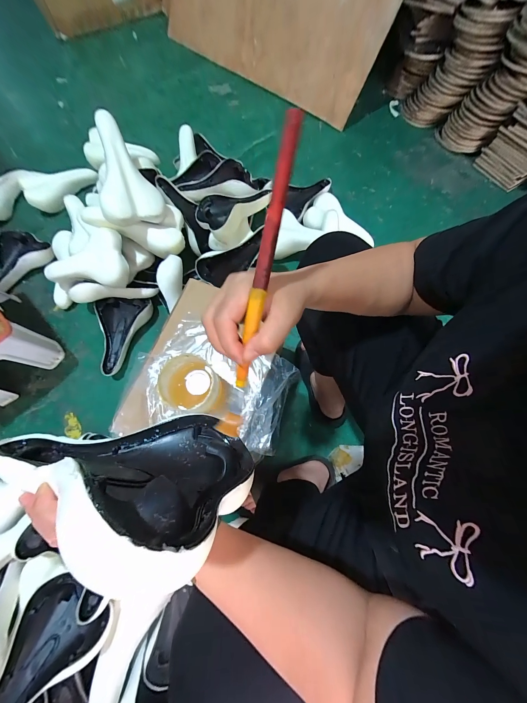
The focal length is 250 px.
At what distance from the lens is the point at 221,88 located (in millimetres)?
1191

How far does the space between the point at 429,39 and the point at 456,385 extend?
1.64 meters

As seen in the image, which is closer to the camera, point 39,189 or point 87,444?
point 87,444

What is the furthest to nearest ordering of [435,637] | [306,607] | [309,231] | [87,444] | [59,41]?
[59,41]
[309,231]
[87,444]
[306,607]
[435,637]

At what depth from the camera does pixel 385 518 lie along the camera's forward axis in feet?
0.98

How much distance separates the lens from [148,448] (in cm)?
25.8

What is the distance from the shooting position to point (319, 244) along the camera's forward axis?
1.452 ft

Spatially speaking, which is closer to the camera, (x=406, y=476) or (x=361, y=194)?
(x=406, y=476)

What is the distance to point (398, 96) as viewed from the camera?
3.803 feet

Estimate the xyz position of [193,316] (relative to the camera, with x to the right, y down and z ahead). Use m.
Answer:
(-0.150, -0.076, 0.545)

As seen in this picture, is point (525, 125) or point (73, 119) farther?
point (73, 119)

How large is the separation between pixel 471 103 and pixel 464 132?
0.323 ft

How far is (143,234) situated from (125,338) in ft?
0.99

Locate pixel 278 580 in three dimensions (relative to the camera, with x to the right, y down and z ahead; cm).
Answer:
(1.3, 20.3, 22.4)

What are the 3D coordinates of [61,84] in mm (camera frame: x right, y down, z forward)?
(-840, -1111, 1054)

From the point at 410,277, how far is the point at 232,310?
0.23 metres

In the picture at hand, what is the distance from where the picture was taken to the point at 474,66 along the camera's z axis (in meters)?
0.96

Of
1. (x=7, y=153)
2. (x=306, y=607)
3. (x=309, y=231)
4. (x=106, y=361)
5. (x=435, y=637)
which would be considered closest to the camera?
(x=435, y=637)

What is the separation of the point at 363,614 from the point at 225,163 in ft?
3.71

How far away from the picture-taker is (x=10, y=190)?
86.3 cm

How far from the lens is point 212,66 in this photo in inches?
47.04

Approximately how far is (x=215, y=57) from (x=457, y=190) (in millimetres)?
1400

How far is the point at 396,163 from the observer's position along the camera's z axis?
3.460ft
